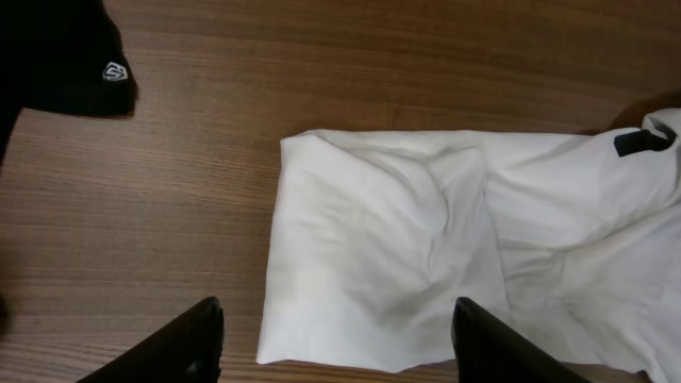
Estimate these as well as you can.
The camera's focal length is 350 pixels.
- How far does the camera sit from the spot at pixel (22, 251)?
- about 261 mm
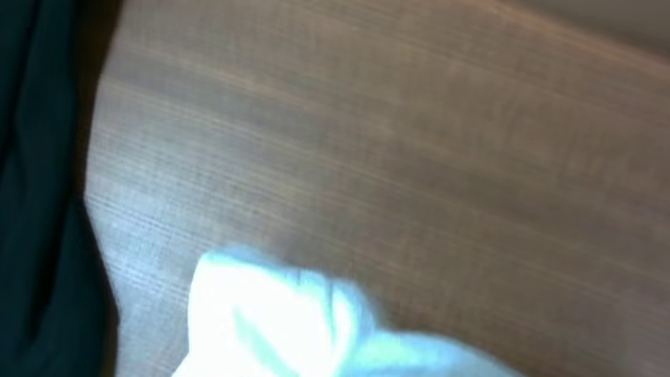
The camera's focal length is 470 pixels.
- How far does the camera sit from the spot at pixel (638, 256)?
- about 198 mm
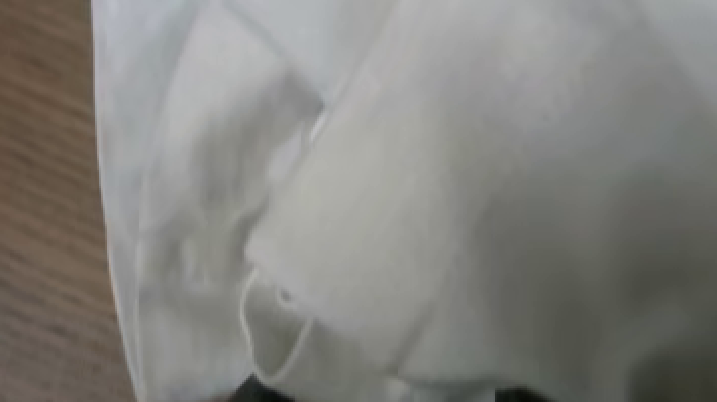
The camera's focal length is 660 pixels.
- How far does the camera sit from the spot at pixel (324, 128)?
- about 113 mm
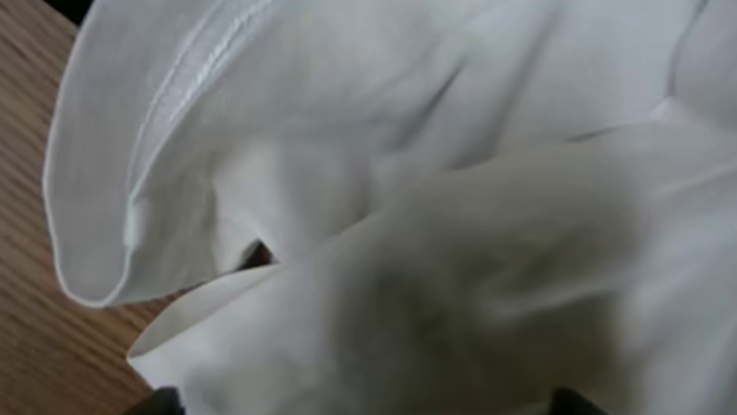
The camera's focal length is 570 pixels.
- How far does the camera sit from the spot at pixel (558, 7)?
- about 120 mm
